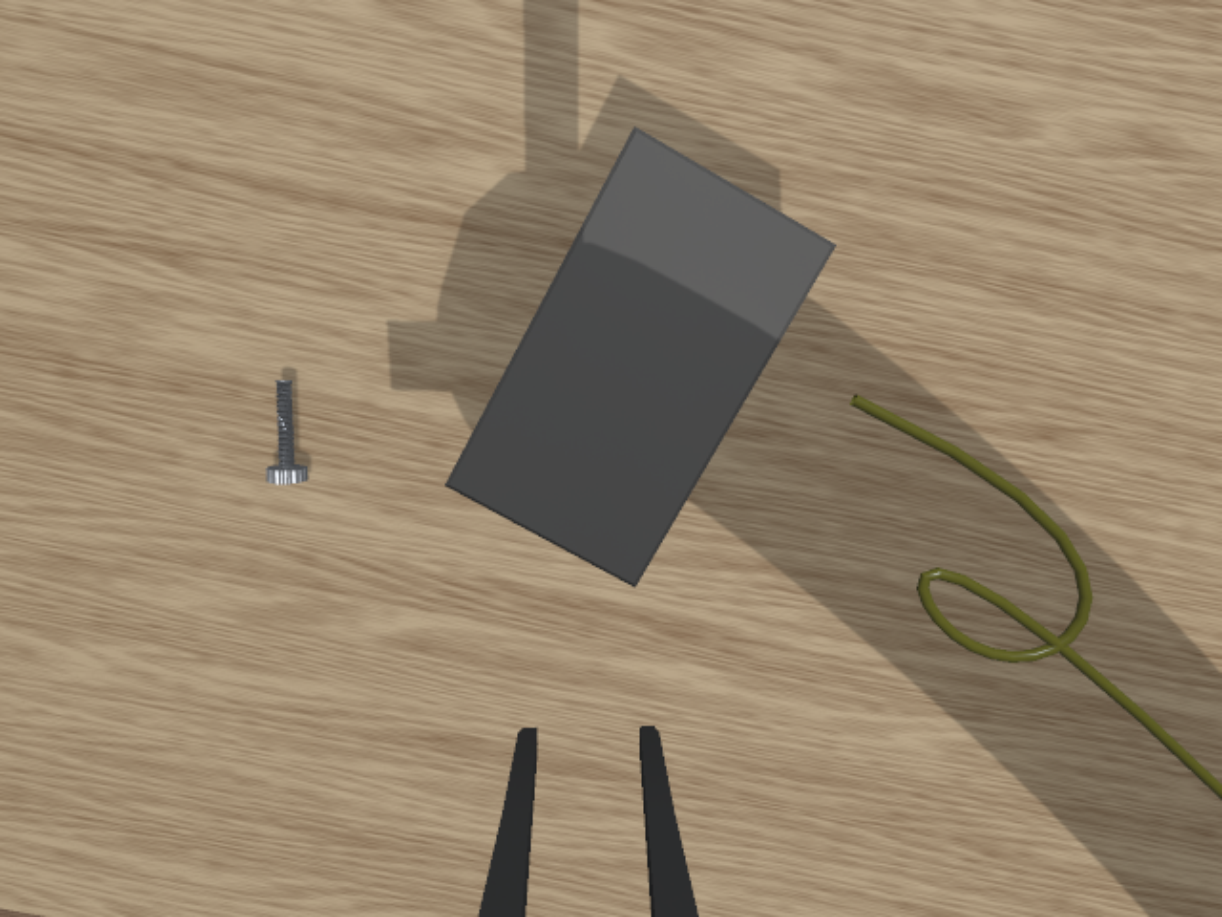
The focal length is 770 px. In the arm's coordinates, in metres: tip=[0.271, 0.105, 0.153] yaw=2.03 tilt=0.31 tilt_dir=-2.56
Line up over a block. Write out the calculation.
Block: pixel (638, 358)
Where the gripper would land: (601, 560)
Gap right in the image: about 0.010 m
Gap up in the image: about 0.068 m
Image right, in the arm's axes = (cos(yaw), sin(yaw)) = (cos(2.03), sin(2.03)) = (-0.443, 0.896)
Image up, in the arm's axes = (-sin(yaw), cos(yaw)) = (-0.896, -0.443)
Move = gap right * image right + gap up * image up = 0.010 * (-0.443, 0.896) + 0.068 * (-0.896, -0.443) = (-0.065, -0.021) m
New position = tip + move = (0.271, 0.105) + (-0.065, -0.021) = (0.206, 0.084) m
Distance to move = sqrt((-0.065)^2 + (-0.021)^2) = 0.068 m
Lined up before the move (within 0.02 m)? 0.068 >= 0.02, so no
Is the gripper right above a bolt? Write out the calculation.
Bolt: pixel (285, 440)
Where the gripper would land: (601, 560)
Gap right in the image: about -0.096 m
Gap up in the image: about 0.040 m
Image right, in the arm's axes = (cos(yaw), sin(yaw)) = (cos(2.03), sin(2.03)) = (-0.443, 0.896)
Image up, in the arm's axes = (-sin(yaw), cos(yaw)) = (-0.896, -0.443)
Move = gap right * image right + gap up * image up = -0.096 * (-0.443, 0.896) + 0.040 * (-0.896, -0.443) = (0.007, -0.104) m
New position = tip + move = (0.271, 0.105) + (0.007, -0.104) = (0.278, 0.001) m
Distance to move = sqrt(0.007^2 + (-0.104)^2) = 0.104 m
Lined up (within 0.02 m)? 0.104 >= 0.02, so no
